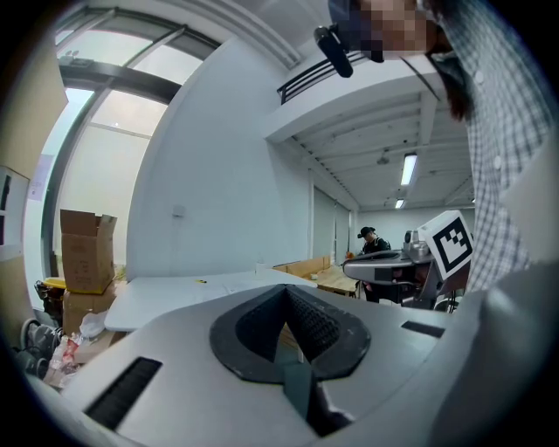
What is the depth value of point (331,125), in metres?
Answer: 1.49 metres
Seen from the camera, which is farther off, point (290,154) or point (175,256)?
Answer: point (290,154)
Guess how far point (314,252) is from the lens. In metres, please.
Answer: 2.72 metres
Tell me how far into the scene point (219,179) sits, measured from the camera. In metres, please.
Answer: 1.12 metres
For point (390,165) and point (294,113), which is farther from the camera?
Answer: point (390,165)
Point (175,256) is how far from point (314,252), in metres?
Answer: 2.44 metres
